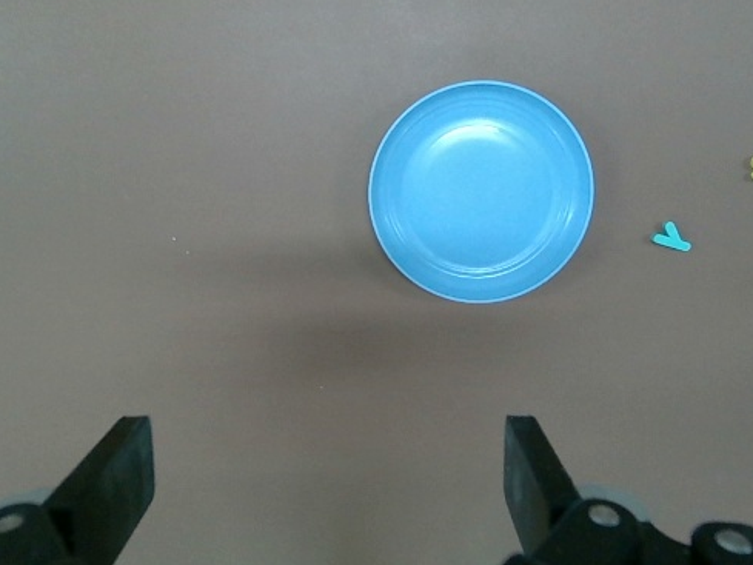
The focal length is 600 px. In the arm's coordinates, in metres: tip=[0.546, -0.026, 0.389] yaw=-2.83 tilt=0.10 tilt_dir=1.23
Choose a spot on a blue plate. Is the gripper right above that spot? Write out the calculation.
Blue plate: at (481, 174)
Where the gripper would land: (381, 204)
Offset right in the image ≈ 0.090 m
Offset up in the image ≈ 0.024 m
Image right, in the arm's axes = (cos(yaw), sin(yaw)) = (cos(-2.83), sin(-2.83)) = (-0.952, -0.307)
Image up, in the arm's axes = (-sin(yaw), cos(yaw)) = (0.307, -0.952)
Move = offset right × image right + offset up × image up = 0.090 × (-0.952, -0.307) + 0.024 × (0.307, -0.952) = (-0.078, -0.050) m
Target = tip + move = (0.546, -0.026) + (-0.078, -0.050) = (0.468, -0.076) m
Length of the move = √((-0.078)² + (-0.050)²) = 0.093 m
Lined up (within 0.02 m)? 0.093 ≥ 0.02, so no
